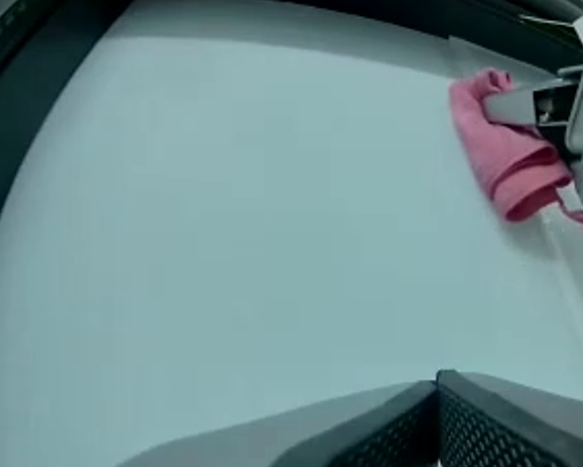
Between the spot at (342, 292) and the spot at (369, 406), what's closest to the camera?
The spot at (369, 406).
How far is the spot at (528, 197) to the spot at (488, 135)?
About 2.6 in, straight-line.
Which one is deeper in the image, the spot at (528, 197) or the spot at (476, 412)?
Looks like the spot at (528, 197).
dist the spot at (342, 292) to the spot at (476, 412)?
approx 3.7 in
Is the spot at (216, 54) at less than 6.2 in from the camera? (Y/N)
N
